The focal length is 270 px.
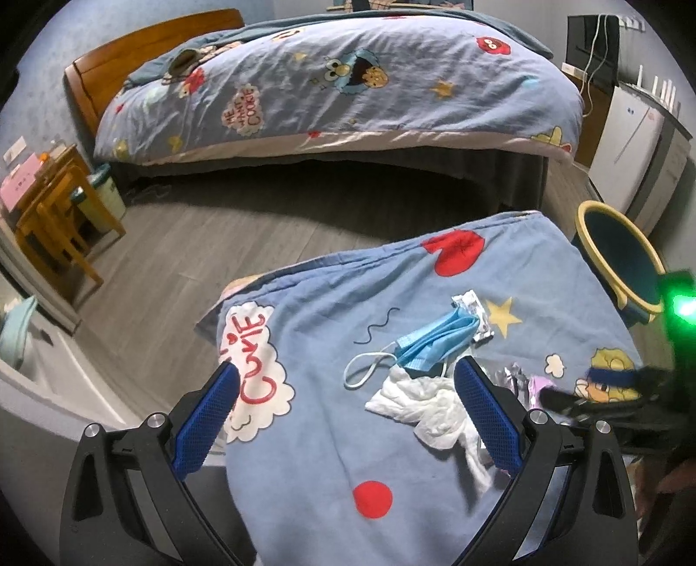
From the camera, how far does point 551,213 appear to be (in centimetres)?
71.4

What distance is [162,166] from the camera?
0.882 meters

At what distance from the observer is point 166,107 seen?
2.120 ft

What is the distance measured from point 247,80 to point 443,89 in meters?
0.512

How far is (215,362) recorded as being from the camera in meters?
0.515

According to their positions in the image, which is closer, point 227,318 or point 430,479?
point 430,479

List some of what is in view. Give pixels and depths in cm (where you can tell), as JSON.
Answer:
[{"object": "blue cartoon-print cloth", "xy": [322, 440], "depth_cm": 20.9}, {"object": "white appliance", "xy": [631, 144]}, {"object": "blue face mask", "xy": [435, 344], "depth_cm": 22.4}, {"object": "crumpled white tissue", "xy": [422, 405], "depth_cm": 20.8}, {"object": "large bed", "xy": [348, 87], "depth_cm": 48.2}, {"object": "small foil packet", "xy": [476, 310]}]

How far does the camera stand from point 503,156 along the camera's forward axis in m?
0.467

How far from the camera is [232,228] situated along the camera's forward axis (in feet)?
2.478

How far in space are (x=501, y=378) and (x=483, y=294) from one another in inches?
4.12

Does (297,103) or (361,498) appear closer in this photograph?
(361,498)

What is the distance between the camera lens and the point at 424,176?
813mm

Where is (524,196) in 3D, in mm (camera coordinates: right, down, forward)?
(429, -222, 521)

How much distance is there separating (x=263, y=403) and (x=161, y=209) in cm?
107.3

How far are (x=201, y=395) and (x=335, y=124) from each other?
62.1 centimetres

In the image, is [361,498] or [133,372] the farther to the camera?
[133,372]

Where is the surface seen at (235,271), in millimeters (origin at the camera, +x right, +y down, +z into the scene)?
(-292, -42, 655)

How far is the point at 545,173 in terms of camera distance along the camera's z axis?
0.476 metres
